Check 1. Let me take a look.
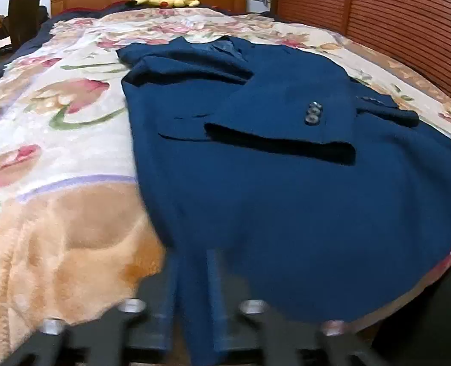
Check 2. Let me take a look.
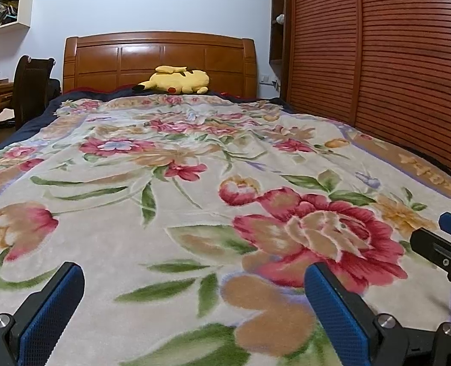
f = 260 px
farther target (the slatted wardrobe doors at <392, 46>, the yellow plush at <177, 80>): the yellow plush
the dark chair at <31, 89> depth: 37 inches
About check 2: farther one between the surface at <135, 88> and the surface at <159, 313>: the surface at <135, 88>
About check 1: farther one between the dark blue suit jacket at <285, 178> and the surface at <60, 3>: the surface at <60, 3>
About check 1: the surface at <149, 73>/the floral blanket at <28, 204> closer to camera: the floral blanket at <28, 204>
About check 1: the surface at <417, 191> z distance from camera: 6 inches
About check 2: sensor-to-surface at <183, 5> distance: 61 inches
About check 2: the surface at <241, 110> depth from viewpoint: 49 inches
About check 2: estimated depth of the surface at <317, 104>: 51 inches
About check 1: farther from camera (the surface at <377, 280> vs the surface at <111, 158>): the surface at <111, 158>
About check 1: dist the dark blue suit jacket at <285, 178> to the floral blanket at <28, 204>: 6 inches
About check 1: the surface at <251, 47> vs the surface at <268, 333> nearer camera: the surface at <268, 333>
